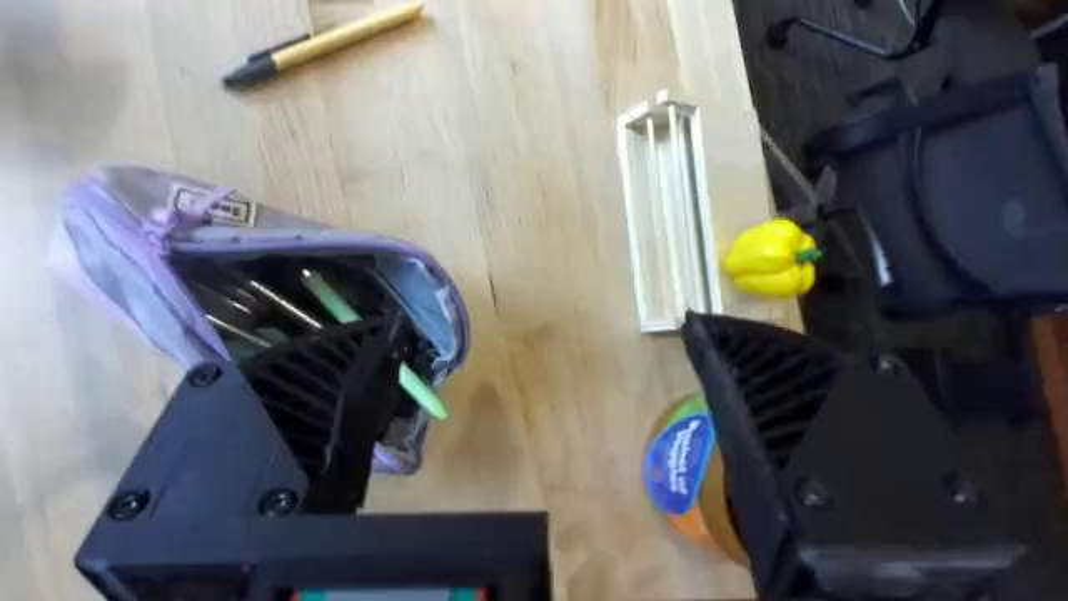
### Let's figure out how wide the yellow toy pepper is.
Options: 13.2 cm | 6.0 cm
6.0 cm

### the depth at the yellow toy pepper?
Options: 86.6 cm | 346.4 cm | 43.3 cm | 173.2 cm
43.3 cm

